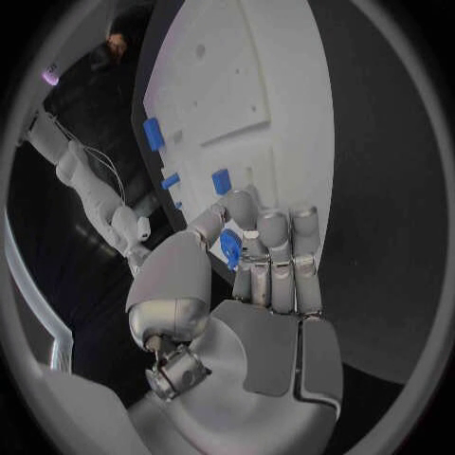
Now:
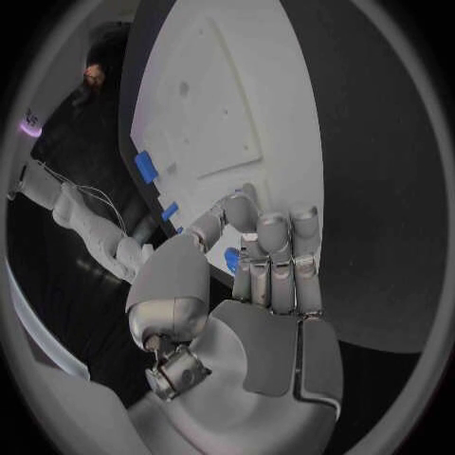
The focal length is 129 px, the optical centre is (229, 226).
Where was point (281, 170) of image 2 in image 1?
[289, 139]
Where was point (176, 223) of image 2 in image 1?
[175, 195]
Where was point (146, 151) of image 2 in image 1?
[155, 117]
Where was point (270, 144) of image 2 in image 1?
[280, 109]
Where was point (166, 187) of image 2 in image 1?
[170, 157]
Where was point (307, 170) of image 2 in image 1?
[318, 141]
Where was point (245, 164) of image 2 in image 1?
[251, 130]
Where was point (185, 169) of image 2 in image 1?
[190, 136]
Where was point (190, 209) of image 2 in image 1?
[190, 182]
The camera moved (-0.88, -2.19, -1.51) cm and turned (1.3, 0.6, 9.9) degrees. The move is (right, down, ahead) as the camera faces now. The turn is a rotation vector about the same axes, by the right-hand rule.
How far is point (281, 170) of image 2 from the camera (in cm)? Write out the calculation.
Same point in image 1: (289, 139)
Lens distortion: too large to triangulate
Depth: about 10.6 cm
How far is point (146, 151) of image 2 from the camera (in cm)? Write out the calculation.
Same point in image 1: (155, 117)
Lens distortion: too large to triangulate
Depth: about 24.2 cm
